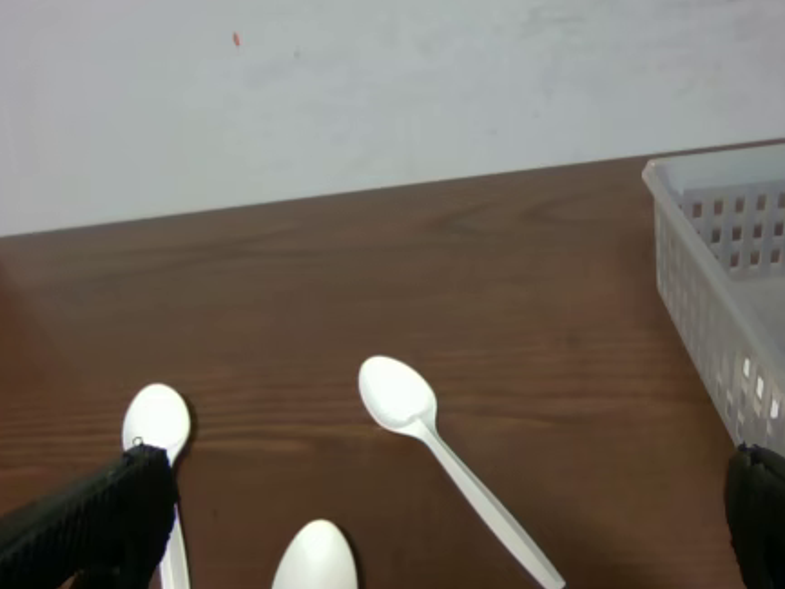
**What distance is the spoon @ (x=399, y=399) from the robot's fingertips? A rough figure will do.**
0.24 m

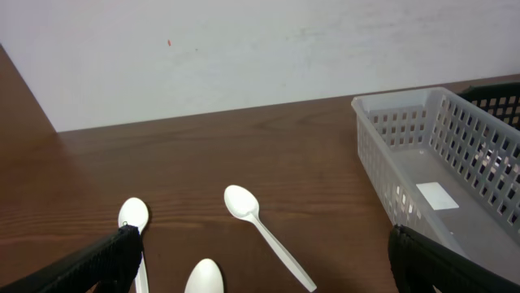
**What distance is the white plastic spoon @ (x=206, y=272) from the robot's fingertips? A rough figure will do.**
0.20 m

